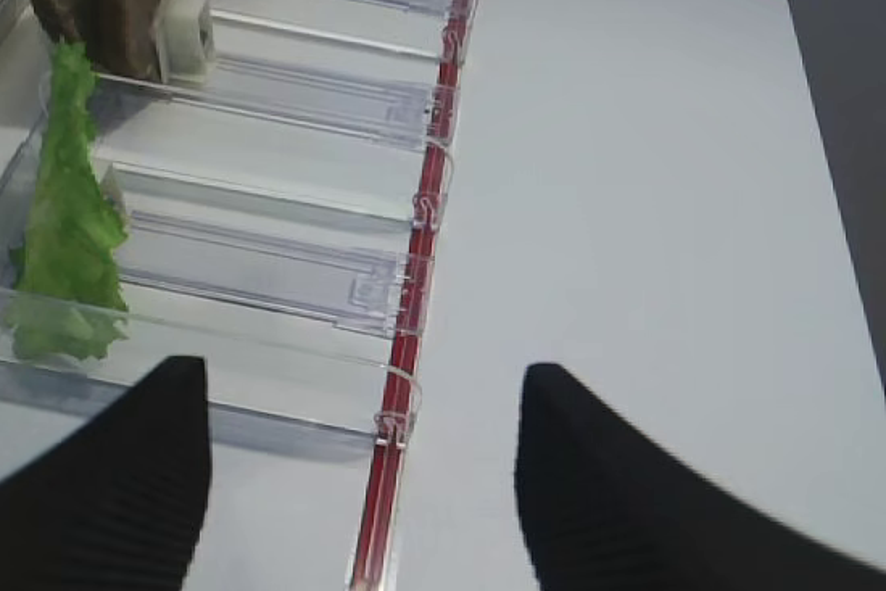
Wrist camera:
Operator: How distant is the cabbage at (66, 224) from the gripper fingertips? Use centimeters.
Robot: Looks like 17.5 cm.
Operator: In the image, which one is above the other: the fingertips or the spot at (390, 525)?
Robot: In the image, the fingertips are above the spot at (390, 525).
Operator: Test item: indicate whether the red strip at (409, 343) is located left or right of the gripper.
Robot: I'd say right.
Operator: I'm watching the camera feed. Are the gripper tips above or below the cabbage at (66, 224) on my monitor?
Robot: The gripper tips appear below the cabbage at (66, 224) in the picture.
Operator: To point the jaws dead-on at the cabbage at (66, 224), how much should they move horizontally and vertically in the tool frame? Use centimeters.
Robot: It's 10.1 cm left and 2.4 cm down.
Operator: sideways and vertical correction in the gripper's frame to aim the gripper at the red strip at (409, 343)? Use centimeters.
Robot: You'd move 1.6 cm right and 9.2 cm down.
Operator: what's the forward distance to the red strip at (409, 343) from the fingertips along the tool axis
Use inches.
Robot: It's 7.1 in.
